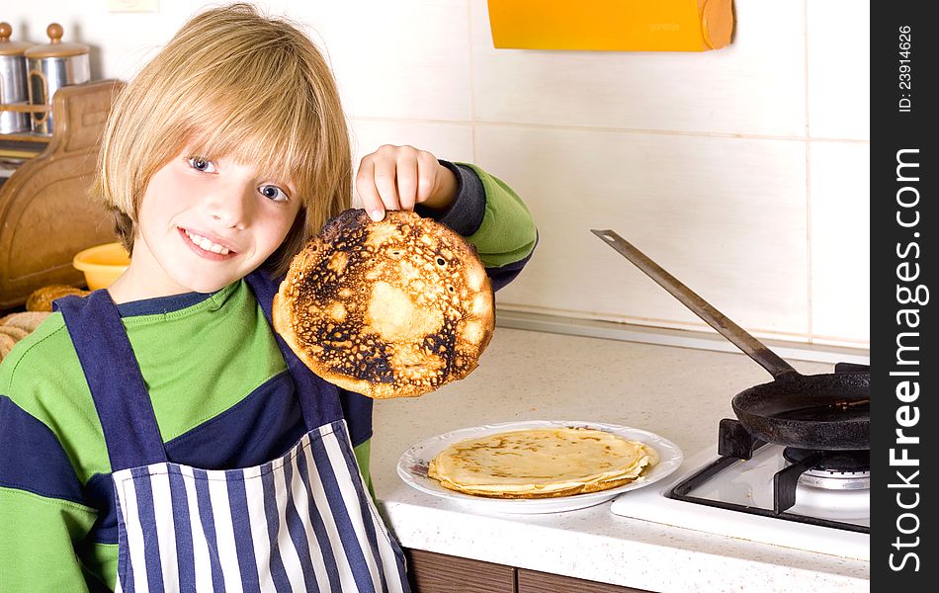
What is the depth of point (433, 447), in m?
2.03
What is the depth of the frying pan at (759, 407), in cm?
203.3
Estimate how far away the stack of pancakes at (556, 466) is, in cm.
202.9
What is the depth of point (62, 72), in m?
2.73
